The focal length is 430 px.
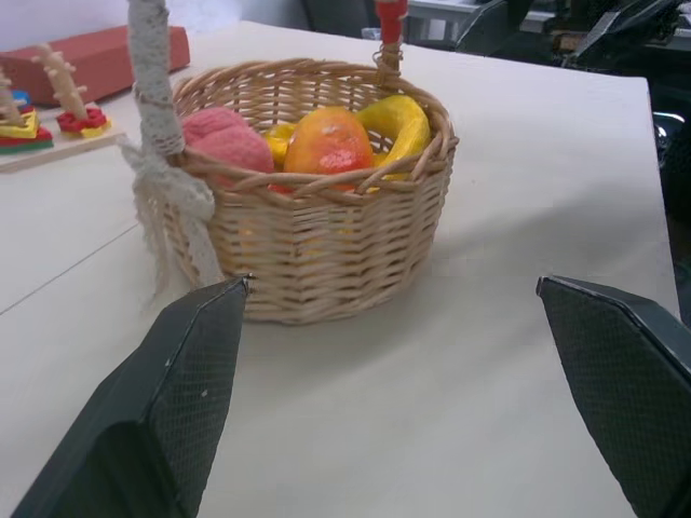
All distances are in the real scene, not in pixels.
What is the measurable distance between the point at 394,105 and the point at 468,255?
0.12 metres

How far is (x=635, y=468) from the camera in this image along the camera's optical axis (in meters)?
0.07

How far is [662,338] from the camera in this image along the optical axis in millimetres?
66

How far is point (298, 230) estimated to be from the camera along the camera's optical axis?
0.21 metres

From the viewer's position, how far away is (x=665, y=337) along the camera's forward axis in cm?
6.6

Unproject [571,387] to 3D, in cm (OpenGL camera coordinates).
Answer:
(4.8, -2.7, -8.9)

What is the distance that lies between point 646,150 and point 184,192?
0.51 m

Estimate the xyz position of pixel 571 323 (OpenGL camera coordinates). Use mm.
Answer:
(47, -13, -89)

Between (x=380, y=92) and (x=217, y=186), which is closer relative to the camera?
(x=217, y=186)

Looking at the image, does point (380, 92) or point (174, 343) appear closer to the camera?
point (174, 343)

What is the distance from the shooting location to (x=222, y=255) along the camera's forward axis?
0.23 metres

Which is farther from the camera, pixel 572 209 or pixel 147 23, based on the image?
pixel 572 209

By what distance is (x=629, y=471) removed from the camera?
70 mm

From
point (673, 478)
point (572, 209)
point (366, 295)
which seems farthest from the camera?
point (572, 209)

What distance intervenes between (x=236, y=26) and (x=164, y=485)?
94.1 centimetres

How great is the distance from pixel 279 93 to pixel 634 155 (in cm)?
39.5

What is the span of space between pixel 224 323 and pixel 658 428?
0.08 meters

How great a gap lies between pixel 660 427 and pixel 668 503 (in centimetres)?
1.1

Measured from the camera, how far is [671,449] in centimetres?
6.2

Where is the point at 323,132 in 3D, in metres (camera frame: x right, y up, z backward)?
(-0.015, 0.085, -0.284)

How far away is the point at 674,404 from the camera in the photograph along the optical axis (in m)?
0.06

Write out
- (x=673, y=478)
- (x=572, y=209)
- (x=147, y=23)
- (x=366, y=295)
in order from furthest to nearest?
(x=572, y=209) → (x=366, y=295) → (x=147, y=23) → (x=673, y=478)

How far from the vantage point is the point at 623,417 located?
7.2 centimetres
